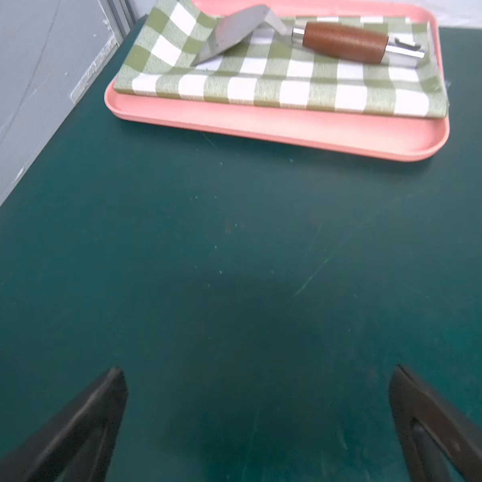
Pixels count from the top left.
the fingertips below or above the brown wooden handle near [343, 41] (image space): below
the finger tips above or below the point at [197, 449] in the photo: above
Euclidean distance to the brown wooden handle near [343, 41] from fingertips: 28.1 cm
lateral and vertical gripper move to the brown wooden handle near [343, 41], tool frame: 8.1 cm right / 12.5 cm up
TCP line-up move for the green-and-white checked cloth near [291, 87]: 2.8 cm right / 8.9 cm up
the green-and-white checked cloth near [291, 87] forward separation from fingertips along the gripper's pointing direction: 18.7 cm
